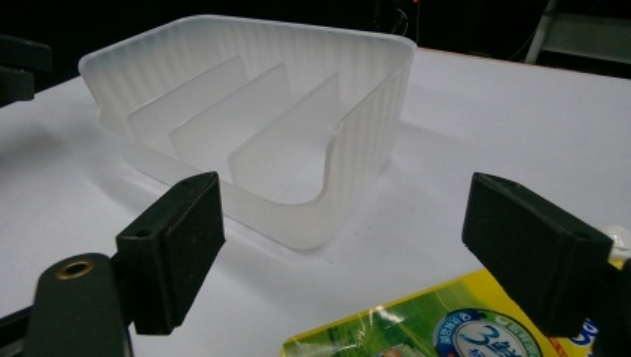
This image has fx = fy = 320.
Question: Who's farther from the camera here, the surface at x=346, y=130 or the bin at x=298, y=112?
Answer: It would be the bin at x=298, y=112.

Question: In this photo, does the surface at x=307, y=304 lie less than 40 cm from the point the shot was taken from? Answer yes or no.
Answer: Yes

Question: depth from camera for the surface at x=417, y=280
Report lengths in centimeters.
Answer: 18.7 cm or so.

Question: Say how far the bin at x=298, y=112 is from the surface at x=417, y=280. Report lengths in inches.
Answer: ~5.5 in

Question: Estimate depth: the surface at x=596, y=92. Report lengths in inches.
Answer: That's 12.5 in.

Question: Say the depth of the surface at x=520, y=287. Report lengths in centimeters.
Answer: 7.6 cm from the camera.

